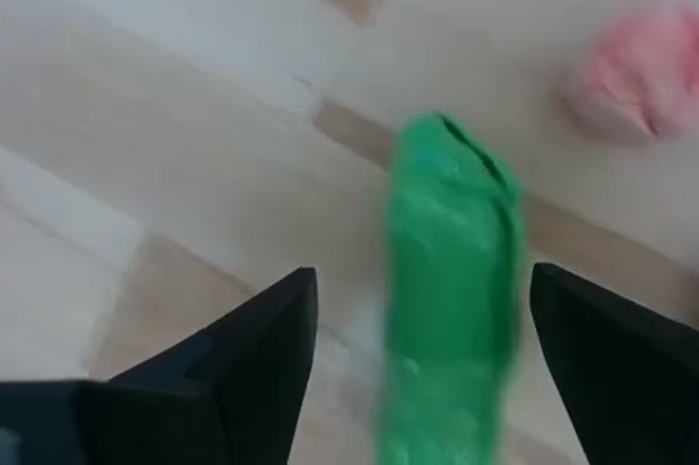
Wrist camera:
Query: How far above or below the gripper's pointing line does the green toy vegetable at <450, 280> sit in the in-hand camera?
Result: Aligning the fingers with the green toy vegetable at <450, 280>, as seen in the wrist camera, takes a vertical move of 0.4 inches up.
